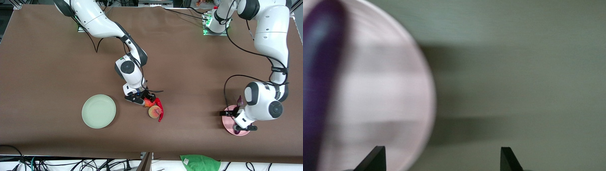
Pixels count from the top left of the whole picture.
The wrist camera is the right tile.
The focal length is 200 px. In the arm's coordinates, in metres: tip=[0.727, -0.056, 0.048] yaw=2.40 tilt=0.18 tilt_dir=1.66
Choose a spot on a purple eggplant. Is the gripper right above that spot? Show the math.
Purple eggplant: pixel (314, 80)
Going straight down, the gripper lands at: (440, 122)
Gap right in the picture ~ -0.111 m
Gap up in the picture ~ 0.060 m
Picture right, in the arm's axes = (cos(yaw), sin(yaw)) = (cos(2.40), sin(2.40)) = (-0.737, 0.675)
Picture up, in the arm's axes = (-sin(yaw), cos(yaw)) = (-0.675, -0.737)
Move = gap right * picture right + gap up * picture up = -0.111 * (-0.737, 0.675) + 0.060 * (-0.675, -0.737) = (0.041, -0.119) m
Goal = tip + move = (0.727, -0.056) + (0.041, -0.119) = (0.768, -0.175) m
Length of the move = sqrt(0.041**2 + (-0.119)**2) = 0.126 m
Lined up (within 0.02 m)? 0.126 >= 0.02, so no
